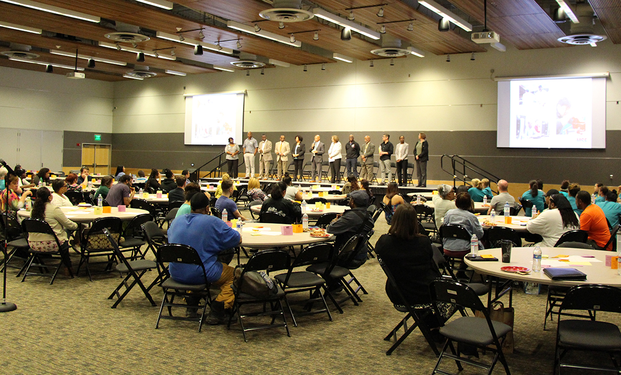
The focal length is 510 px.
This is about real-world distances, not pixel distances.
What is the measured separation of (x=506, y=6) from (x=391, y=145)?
533cm

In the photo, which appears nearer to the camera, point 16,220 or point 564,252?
point 564,252

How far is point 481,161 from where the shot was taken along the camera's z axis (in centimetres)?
1703

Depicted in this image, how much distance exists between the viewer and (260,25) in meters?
13.6

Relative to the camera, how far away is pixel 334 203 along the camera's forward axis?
11.0 m

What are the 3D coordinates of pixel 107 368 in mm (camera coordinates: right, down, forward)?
(-1479, 1317, 3705)

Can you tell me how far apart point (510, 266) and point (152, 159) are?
73.5 feet

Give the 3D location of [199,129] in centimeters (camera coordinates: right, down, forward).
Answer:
(-496, -260, 2281)

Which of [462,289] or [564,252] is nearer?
[462,289]

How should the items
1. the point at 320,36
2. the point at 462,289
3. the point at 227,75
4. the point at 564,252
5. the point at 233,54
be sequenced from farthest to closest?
the point at 227,75
the point at 233,54
the point at 320,36
the point at 564,252
the point at 462,289

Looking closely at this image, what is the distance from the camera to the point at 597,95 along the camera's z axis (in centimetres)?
1523

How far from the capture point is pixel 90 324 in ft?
15.4

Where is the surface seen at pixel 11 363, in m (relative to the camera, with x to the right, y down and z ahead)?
(-2.22, 1.30, 3.78)

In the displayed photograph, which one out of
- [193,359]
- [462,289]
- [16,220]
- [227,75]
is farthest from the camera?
[227,75]

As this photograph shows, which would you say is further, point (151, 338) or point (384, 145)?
point (384, 145)

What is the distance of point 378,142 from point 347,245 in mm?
14085

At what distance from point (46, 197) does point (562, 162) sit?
14.7 m

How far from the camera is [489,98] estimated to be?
16.8 meters

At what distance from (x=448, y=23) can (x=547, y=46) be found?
16.1 feet

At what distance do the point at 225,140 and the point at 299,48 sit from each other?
6.48 meters

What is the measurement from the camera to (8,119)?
22.1m

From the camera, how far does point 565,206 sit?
5734 millimetres

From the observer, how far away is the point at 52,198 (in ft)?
22.7
